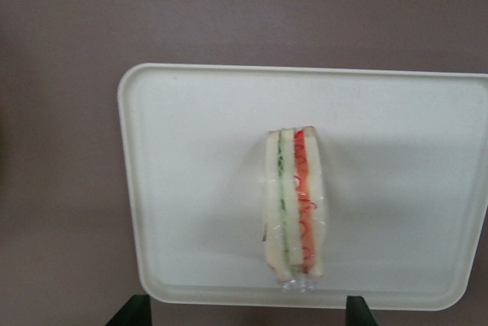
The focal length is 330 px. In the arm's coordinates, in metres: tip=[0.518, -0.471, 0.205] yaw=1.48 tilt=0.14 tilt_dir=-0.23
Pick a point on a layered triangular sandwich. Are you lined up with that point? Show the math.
Layered triangular sandwich: pixel (296, 209)
Spot straight below the gripper: (264, 201)
Gap right in the image ≈ 0.027 m
Gap up in the image ≈ -0.004 m
Image right, in the arm's axes = (cos(yaw), sin(yaw)) = (cos(1.48), sin(1.48)) = (0.091, 0.996)
Image up, in the arm's axes = (-sin(yaw), cos(yaw)) = (-0.996, 0.091)
Move = gap right · image right + gap up · image up = 0.027 · (0.091, 0.996) + (-0.004) · (-0.996, 0.091) = (0.006, 0.027) m
Target = tip + move = (0.518, -0.471) + (0.006, 0.027) = (0.524, -0.444) m
Distance to move = √(0.006² + 0.027²) = 0.028 m
Lined up (within 0.02 m)? 0.028 ≥ 0.02, so no
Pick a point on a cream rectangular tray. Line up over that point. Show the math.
Cream rectangular tray: pixel (189, 155)
Spot straight below the gripper: (264, 201)
Gap right in the image ≈ -0.080 m
Gap up in the image ≈ 0.034 m
Image right, in the arm's axes = (cos(yaw), sin(yaw)) = (cos(1.48), sin(1.48)) = (0.091, 0.996)
Image up, in the arm's axes = (-sin(yaw), cos(yaw)) = (-0.996, 0.091)
Move = gap right · image right + gap up · image up = -0.080 · (0.091, 0.996) + 0.034 · (-0.996, 0.091) = (-0.041, -0.077) m
Target = tip + move = (0.518, -0.471) + (-0.041, -0.077) = (0.477, -0.548) m
Distance to move = √((-0.041)² + (-0.077)²) = 0.087 m
Lined up already (within 0.02 m)? 0.087 ≥ 0.02, so no
